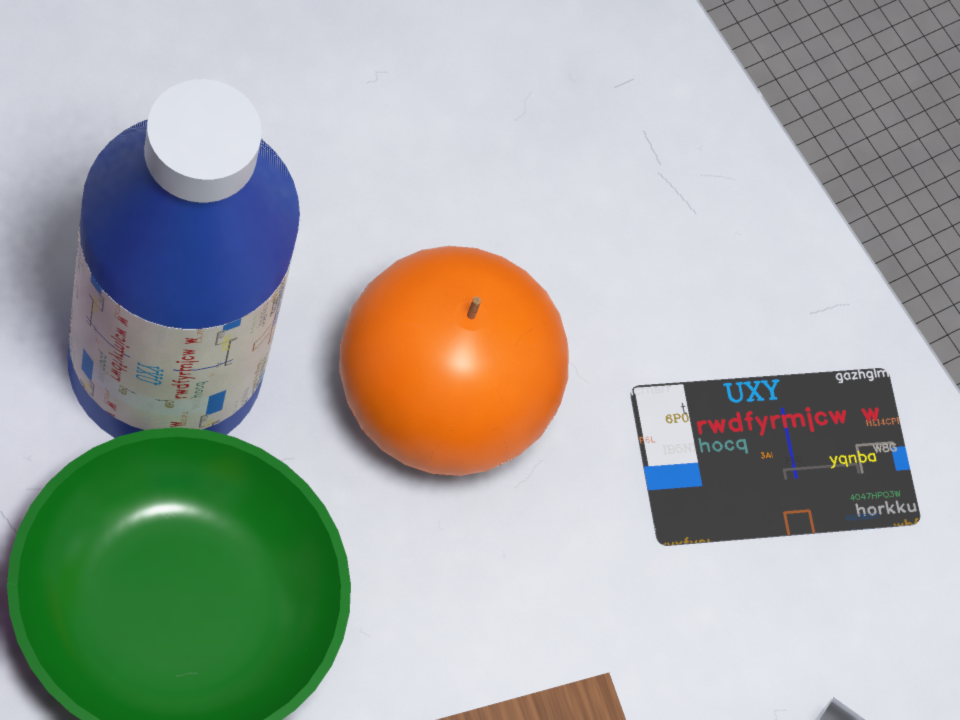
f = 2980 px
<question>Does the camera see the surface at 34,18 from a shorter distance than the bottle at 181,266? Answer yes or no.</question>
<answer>No</answer>
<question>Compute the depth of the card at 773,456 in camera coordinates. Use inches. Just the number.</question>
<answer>36.8</answer>
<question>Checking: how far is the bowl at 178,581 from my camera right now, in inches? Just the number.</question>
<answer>34.8</answer>
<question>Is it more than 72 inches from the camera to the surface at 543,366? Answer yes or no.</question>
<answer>No</answer>
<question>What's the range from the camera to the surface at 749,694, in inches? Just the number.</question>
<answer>35.5</answer>
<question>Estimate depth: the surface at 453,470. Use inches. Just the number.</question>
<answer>34.9</answer>
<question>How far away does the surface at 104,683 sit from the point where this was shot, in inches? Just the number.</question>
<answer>34.0</answer>
